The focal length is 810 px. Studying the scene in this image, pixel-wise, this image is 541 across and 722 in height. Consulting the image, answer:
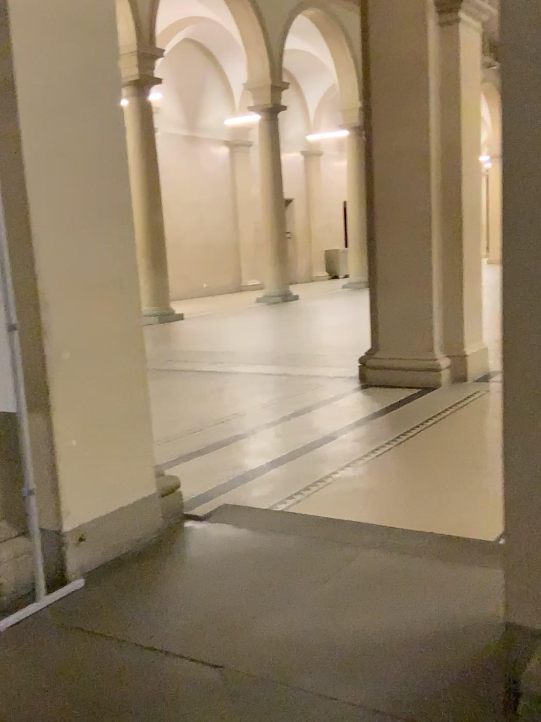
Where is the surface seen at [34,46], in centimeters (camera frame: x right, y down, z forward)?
(-87, -115, 301)

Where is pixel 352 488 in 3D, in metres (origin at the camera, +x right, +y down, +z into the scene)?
(0.42, 0.65, 4.15)

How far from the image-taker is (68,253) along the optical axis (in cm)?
316

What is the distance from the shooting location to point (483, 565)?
3.15 metres

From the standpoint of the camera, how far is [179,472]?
14.5 ft

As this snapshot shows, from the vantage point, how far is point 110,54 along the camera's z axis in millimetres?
3270

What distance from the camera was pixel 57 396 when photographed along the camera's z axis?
3.12 metres

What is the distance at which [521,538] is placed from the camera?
222cm

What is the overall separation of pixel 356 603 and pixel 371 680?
52 centimetres

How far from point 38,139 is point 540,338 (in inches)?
77.8

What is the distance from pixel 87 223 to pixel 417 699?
2.10 m

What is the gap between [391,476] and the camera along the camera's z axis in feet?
14.1

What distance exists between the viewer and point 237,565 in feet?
10.8

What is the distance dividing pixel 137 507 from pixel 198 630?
2.88 feet

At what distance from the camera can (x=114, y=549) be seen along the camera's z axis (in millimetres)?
3377

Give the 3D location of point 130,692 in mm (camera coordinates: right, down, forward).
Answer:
(-410, 966, 2372)
